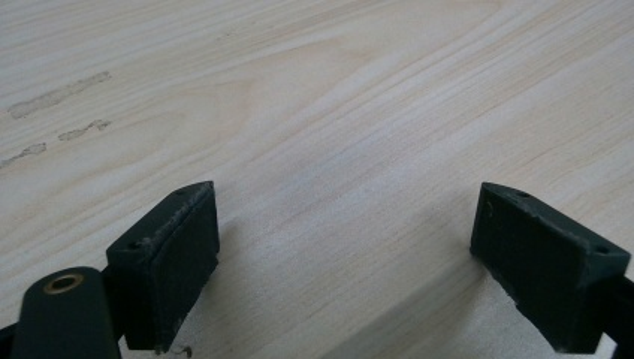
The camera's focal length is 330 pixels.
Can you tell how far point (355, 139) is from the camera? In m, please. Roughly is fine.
0.13 m
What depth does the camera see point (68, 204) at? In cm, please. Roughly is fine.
11 cm
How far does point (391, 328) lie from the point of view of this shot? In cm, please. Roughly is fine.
10 cm
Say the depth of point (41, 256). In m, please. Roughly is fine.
0.11 m
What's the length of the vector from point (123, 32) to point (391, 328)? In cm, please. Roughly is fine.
17 cm
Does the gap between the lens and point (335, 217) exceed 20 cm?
no
